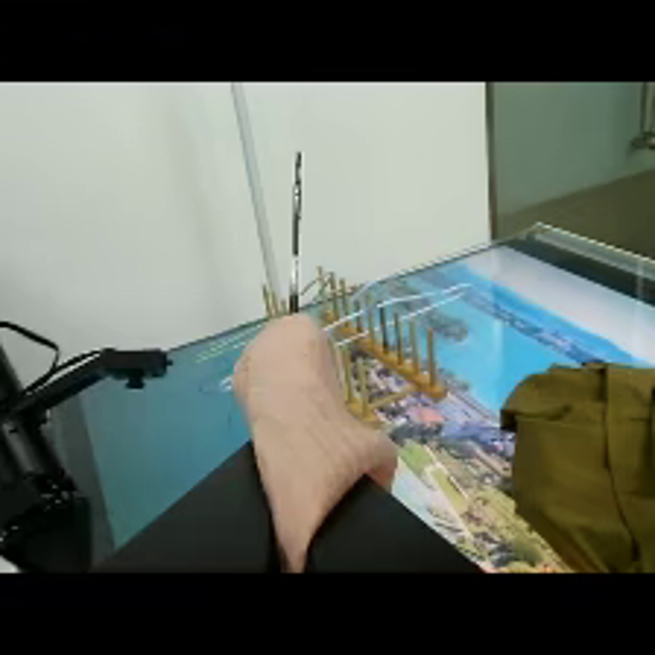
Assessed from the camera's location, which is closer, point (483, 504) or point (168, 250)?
point (483, 504)

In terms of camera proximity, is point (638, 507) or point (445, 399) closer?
point (638, 507)

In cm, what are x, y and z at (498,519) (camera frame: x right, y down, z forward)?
(22.4, 16.3, 70.3)

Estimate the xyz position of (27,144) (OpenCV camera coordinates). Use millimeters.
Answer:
(-508, -434, 1333)

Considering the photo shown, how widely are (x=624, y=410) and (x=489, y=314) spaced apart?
487mm

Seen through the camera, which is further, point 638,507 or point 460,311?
point 460,311

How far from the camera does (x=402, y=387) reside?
3.179ft

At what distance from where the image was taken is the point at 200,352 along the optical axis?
119.4cm

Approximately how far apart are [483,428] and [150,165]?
949 mm

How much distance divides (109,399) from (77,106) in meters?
0.63

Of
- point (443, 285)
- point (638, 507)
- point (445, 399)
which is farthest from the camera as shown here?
point (443, 285)

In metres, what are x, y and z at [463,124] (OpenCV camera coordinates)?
(0.453, -0.605, 1.698)

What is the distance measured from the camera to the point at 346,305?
1.17m

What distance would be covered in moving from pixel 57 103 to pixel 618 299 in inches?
43.21

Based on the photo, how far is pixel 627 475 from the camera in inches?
24.80

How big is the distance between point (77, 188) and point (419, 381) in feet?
2.82

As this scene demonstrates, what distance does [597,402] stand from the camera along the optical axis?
2.319 ft

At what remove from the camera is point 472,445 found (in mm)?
823

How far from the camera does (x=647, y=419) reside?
653 mm

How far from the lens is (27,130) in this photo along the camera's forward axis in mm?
1322

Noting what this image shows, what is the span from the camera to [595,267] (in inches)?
48.78

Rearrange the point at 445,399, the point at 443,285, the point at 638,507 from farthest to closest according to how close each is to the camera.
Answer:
1. the point at 443,285
2. the point at 445,399
3. the point at 638,507

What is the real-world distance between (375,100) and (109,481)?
1.12 metres
